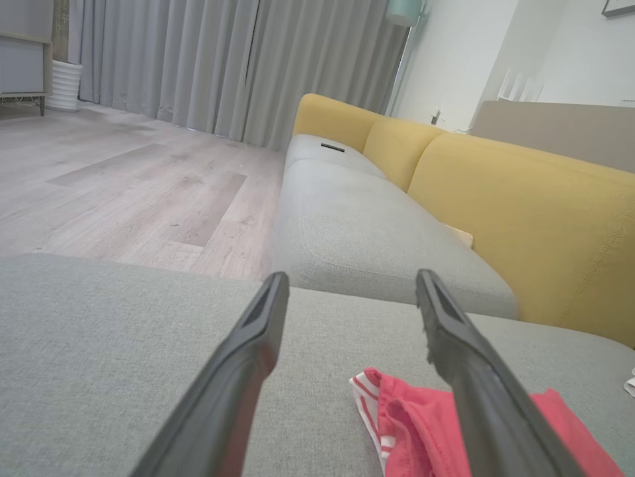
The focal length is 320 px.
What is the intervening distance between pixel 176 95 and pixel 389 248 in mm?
3471

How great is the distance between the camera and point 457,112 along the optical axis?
6.525ft

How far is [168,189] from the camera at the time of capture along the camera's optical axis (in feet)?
5.716

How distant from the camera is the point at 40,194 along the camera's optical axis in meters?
1.334

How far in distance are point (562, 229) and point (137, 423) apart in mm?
869

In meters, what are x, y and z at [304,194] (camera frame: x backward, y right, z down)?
(-1.020, -0.038, -0.136)

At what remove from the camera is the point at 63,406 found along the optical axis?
0.223 meters

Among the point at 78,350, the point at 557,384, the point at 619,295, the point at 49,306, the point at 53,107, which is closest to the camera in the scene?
the point at 78,350

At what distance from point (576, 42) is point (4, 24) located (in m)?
3.563

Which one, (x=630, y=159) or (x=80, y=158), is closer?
(x=630, y=159)

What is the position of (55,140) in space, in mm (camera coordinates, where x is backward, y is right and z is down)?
(-2014, -1528, -575)

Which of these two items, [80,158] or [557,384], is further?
[80,158]

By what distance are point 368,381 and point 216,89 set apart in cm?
374.0

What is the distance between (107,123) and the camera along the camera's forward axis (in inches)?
108.77

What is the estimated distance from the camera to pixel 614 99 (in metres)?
1.227

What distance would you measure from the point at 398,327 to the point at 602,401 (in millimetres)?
266

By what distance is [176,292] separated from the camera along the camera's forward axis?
15.02 inches

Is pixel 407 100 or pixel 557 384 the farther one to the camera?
pixel 407 100

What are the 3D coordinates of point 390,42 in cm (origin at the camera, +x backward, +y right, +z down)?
(-337.3, 76.5, -205.2)

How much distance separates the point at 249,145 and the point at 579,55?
2.940m

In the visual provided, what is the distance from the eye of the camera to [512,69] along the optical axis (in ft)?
5.557

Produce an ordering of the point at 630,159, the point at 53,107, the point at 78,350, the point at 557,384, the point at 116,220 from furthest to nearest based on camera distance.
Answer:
1. the point at 53,107
2. the point at 116,220
3. the point at 630,159
4. the point at 557,384
5. the point at 78,350

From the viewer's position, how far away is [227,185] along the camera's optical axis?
2042 mm
